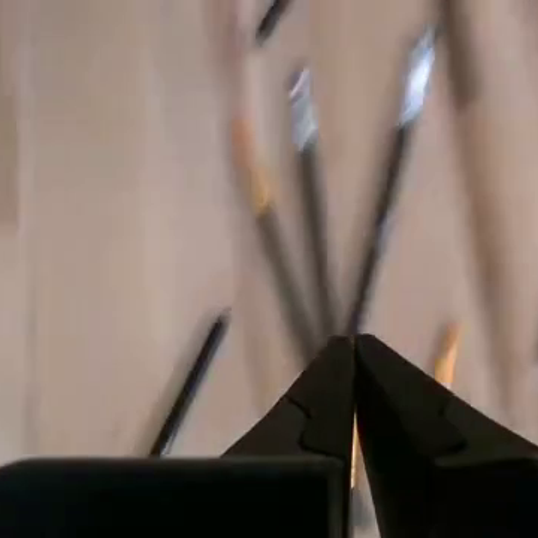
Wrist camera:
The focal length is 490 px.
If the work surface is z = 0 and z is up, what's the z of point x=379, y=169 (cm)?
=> Its height is 0.0 centimetres.
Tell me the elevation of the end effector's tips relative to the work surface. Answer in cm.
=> The drop is 8.0 centimetres.
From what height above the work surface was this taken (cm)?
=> It's 19.0 centimetres up.
